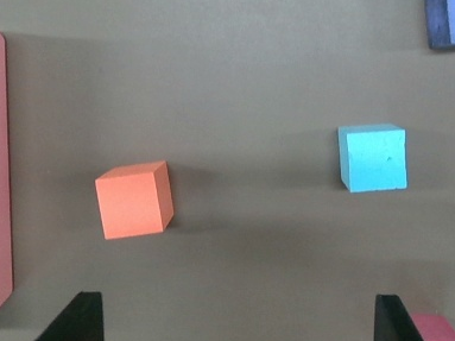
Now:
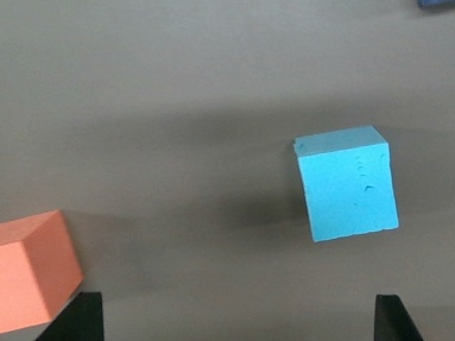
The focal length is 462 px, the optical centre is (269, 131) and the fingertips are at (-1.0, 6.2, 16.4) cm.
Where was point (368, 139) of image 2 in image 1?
[391, 127]
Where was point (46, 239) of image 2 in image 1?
[161, 176]
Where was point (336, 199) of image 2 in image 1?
[368, 163]
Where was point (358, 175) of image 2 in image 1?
[383, 149]
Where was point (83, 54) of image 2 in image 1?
[201, 53]
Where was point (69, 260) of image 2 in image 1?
[169, 197]
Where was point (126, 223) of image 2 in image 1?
[211, 175]
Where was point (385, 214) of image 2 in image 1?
[398, 178]
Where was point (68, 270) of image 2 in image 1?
[169, 203]
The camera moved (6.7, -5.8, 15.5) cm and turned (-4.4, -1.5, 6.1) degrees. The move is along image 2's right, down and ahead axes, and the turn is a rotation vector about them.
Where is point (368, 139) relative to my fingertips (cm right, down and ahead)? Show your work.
In image 1: (391, 127)
Lens distortion: small
Without the rotation = (391, 127) rotated by (4.4, 1.5, -6.1) degrees = (402, 78)
Parallax in y = 78 - 139 = -61 px
Pixels from centre = 78 - 131 = -53 px
Depth = (focal length × move down - pixels from centre × move ahead) / parallax = (462 × (-5.8) - (-53) × 15.5) / (-61) = (-2679.6 - (-821.5)) / (-61) = -1858.1 / (-61) = 30.5 cm
Right of the camera = (x - centre x) × depth / focal length = (368 - 269) × 30.5 / 462 = 6.5 cm
Down from the camera = (y - centre y) × depth / focal length = (139 - 131) × 30.5 / 462 = 0.5 cm
Offset = (right, down, depth) - fingertips = (6.5, 0.5, 30.5) - (-1.0, 6.2, 16.4) = (7.5, -5.7, 14.1) cm
If I closed now, would that point be between the fingertips? no
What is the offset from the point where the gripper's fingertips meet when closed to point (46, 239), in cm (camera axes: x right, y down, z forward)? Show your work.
In image 1: (161, 176)
Lens distortion: small
Without the rotation = (161, 176) rotated by (4.4, 1.5, -6.1) degrees = (178, 151)
Parallax in x = 178 - 46 = 132 px
Pixels from centre = 178 - 269 = -91 px
Depth = (focal length × move right - pixels from centre × move ahead) / parallax = (462 × 6.7 - (-91) × 15.5) / 132 = (3095.4 - (-1410.5)) / 132 = 4505.9 / 132 = 34.1 cm
Right of the camera ≈ -16.7 cm
Down from the camera ≈ 8.1 cm
Offset = (right, down, depth) - fingertips = (-16.7, 8.1, 34.1) - (-1.0, 6.2, 16.4) = (-15.7, 1.9, 17.7) cm
If I closed now, would that point be between the fingertips? no
